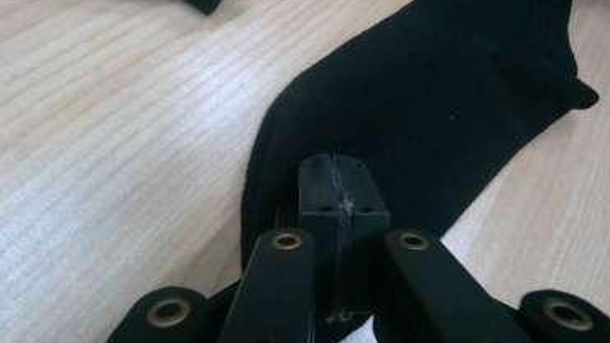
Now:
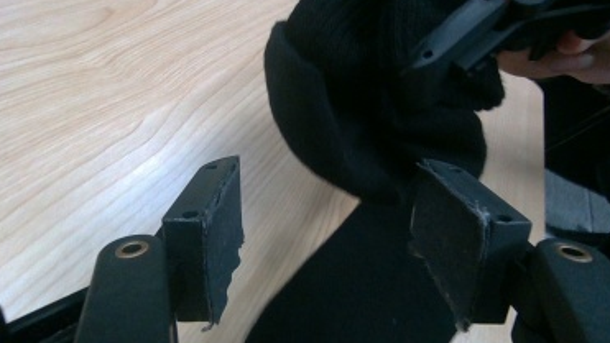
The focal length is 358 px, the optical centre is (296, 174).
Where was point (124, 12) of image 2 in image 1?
out of view
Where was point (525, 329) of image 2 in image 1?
on the gripper
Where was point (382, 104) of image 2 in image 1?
moved
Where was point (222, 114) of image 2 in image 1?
out of view
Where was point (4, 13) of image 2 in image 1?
out of view
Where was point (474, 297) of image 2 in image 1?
on the gripper
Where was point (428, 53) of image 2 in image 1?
moved
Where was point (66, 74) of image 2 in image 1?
out of view
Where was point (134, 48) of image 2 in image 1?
out of view
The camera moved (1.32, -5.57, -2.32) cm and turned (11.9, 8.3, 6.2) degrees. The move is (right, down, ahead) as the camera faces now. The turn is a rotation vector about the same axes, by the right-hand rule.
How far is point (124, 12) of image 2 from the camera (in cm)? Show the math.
Match in image 1: out of view, so can't triangulate
Estimated depth ≈ 26.1 cm
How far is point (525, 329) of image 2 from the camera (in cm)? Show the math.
Match in image 1: it moves with the camera, so can't triangulate
Estimated depth ≈ 6.7 cm
